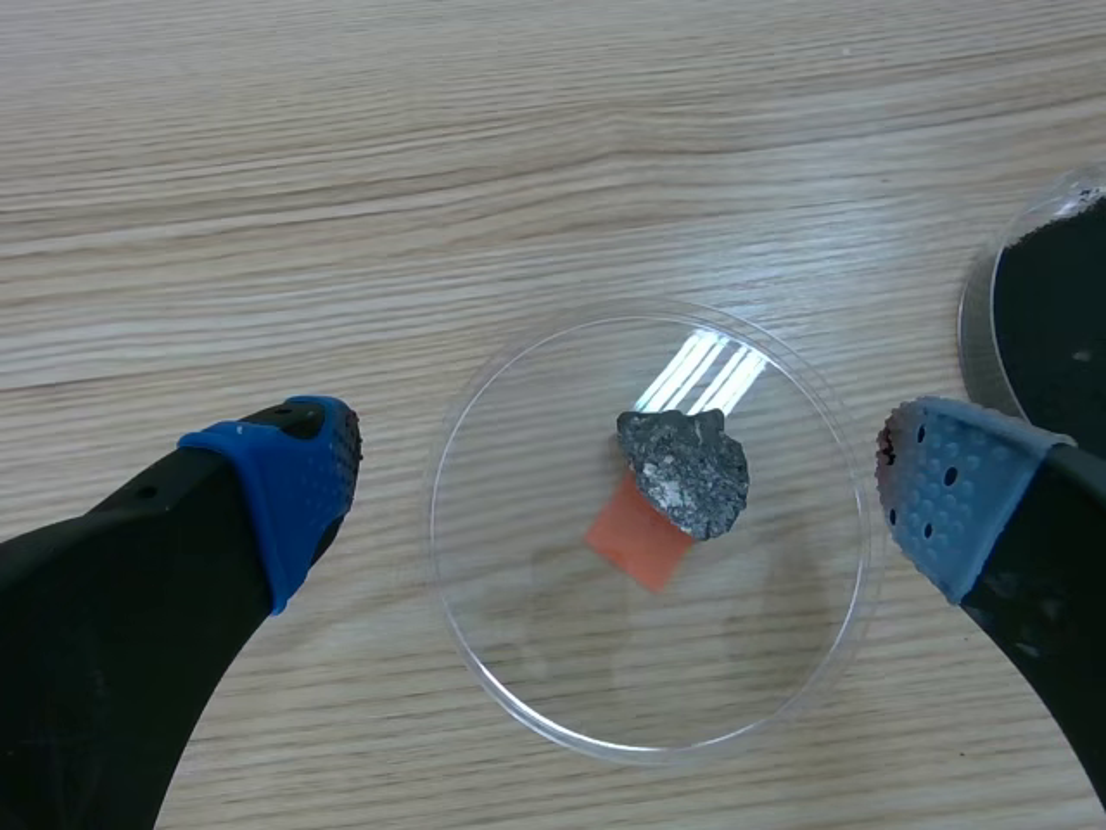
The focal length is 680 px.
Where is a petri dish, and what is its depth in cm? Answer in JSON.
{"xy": [616, 670], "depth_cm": 13.7}
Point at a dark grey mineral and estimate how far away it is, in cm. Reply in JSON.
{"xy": [688, 467], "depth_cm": 14.0}
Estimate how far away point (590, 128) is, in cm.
16.8
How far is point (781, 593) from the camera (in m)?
0.141
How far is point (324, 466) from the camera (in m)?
0.103
